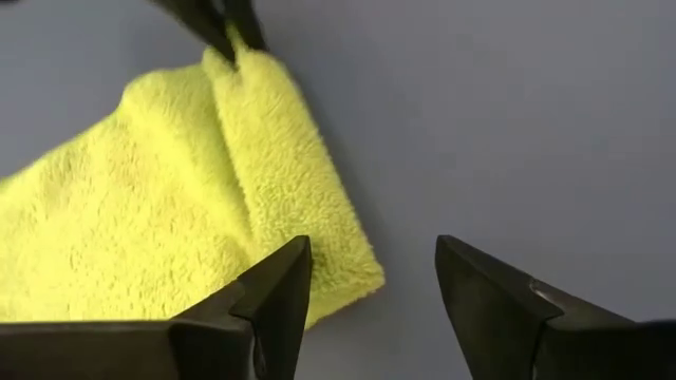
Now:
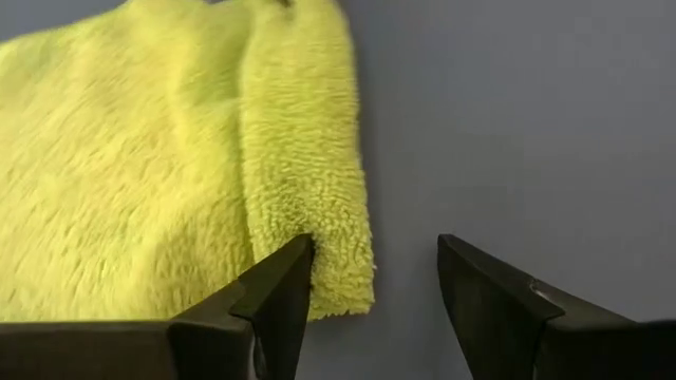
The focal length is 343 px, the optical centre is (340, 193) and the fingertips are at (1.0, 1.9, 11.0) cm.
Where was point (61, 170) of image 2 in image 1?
[109, 245]
